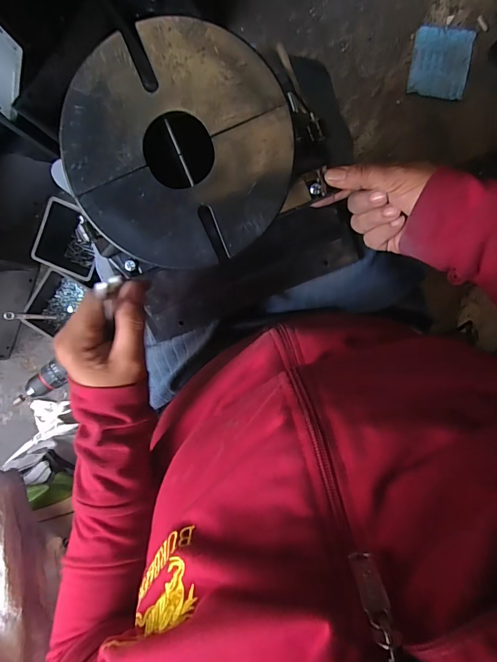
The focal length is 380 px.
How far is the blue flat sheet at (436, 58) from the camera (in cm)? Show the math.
Endpoints: (447, 26), (435, 98)
Physical span ≈ 15.2 cm
Span in the image = √((447 − 435)² + (98 − 26)²) = 73 px
Distance = focal length × physical span / span in the image = 380 × 15.2 / 73 = 79.1 cm
